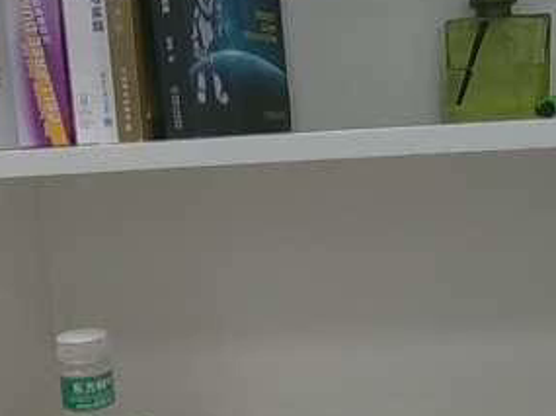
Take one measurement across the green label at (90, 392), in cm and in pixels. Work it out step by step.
True size ≈ 3.6 cm
Opposite edges: (64, 396), (114, 389)
Apparent size = √((114 - 64)² + (396 - 389)²) = 50 px
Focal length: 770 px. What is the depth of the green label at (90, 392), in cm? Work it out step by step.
Depth = focal length · true size / apparent size = 770 · 3.6 / 50 = 55.4 cm
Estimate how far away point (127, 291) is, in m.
0.746
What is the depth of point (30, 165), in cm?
49.8
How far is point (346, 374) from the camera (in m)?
0.747
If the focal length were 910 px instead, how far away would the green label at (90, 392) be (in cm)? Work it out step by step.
Depth = focal length · true size / apparent size = 910 · 3.6 / 50 = 65.5 cm
